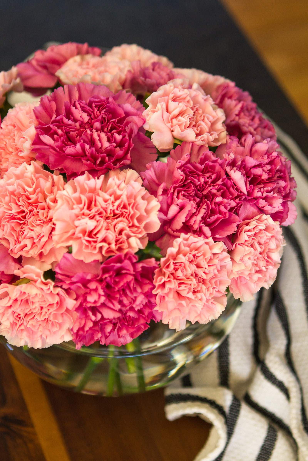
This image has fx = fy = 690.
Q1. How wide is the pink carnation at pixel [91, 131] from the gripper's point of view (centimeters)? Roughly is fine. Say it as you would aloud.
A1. Seven centimetres

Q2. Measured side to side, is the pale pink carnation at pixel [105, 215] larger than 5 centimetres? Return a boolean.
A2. True

